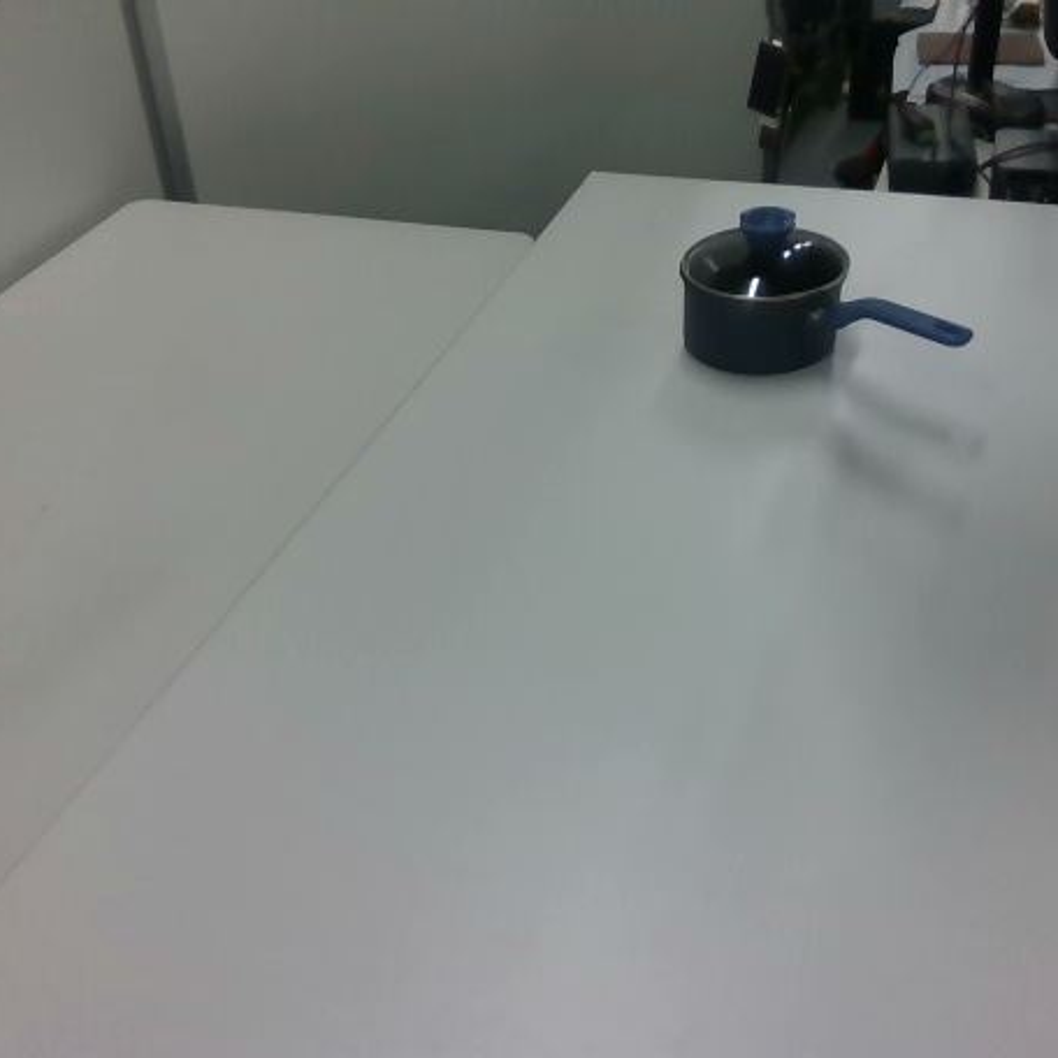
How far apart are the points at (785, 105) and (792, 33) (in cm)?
5.7
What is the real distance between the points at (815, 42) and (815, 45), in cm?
0.2
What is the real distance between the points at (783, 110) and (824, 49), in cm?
5.8
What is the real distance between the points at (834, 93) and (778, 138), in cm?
9.3
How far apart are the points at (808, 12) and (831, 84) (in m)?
0.129
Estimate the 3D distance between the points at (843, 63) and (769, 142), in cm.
10.3
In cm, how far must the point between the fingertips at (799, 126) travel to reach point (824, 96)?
4.5
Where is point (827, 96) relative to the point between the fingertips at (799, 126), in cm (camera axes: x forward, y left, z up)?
1.5, -2.8, 3.2
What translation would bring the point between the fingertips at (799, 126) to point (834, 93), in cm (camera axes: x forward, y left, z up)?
0.9, -3.3, 3.2
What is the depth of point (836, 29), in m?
1.188
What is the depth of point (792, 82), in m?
1.186
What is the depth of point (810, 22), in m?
1.148
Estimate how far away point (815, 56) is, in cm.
117.6
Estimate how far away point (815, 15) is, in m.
1.143
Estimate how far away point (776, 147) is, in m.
1.226
